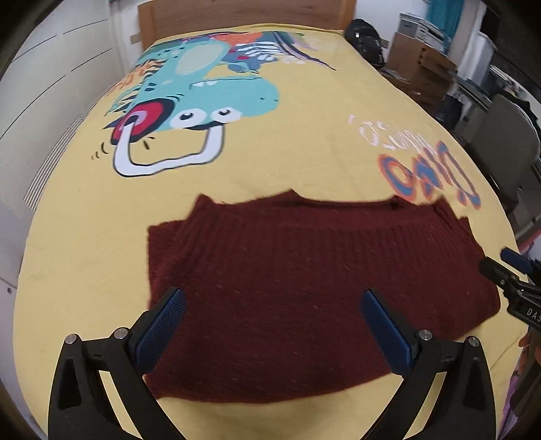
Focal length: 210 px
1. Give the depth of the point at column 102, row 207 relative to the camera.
About 10.7 inches.
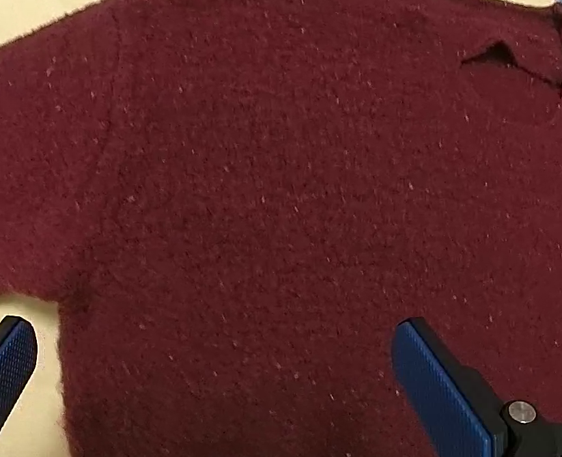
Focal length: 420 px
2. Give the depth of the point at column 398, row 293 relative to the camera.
About 7.3 inches.
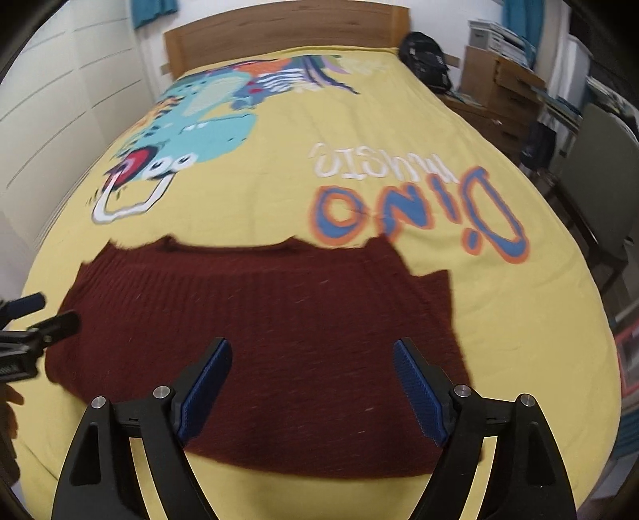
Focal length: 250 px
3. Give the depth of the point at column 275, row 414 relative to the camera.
About 6.7 inches.
